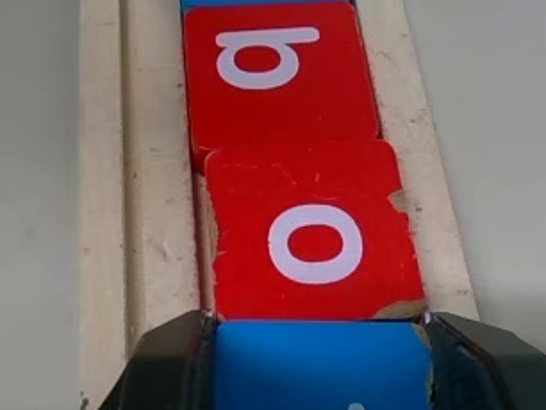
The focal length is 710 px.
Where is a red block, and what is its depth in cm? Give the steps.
Position in the image: (316, 245)
Endpoints: (218, 238), (406, 227)
Apparent size = √((406 - 218)² + (238 - 227)²) = 188 px
Physical size ≈ 2.7 cm
Distance = focal length × physical size / apparent size = 710 × 2.7 / 188 = 10.2 cm
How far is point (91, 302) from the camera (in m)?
0.108
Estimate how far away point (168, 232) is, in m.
0.111
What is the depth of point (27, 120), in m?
0.122
